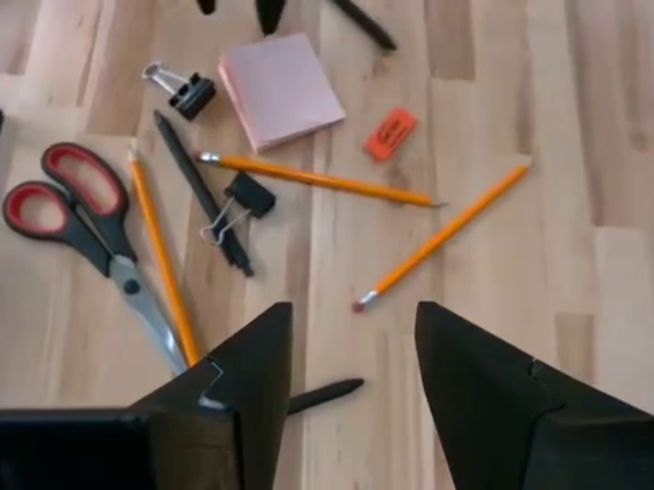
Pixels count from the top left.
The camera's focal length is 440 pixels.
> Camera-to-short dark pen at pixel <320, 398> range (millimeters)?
roughly 293 mm
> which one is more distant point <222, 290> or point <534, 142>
point <534, 142>
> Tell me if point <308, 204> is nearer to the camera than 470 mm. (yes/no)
yes
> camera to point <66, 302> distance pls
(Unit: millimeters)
roughly 299 mm
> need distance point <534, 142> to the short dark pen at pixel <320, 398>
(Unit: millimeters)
roughly 267 mm
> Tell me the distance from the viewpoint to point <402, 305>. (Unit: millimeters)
roughly 324 mm
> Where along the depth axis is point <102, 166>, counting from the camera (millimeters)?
roughly 316 mm
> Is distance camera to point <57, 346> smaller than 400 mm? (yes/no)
yes
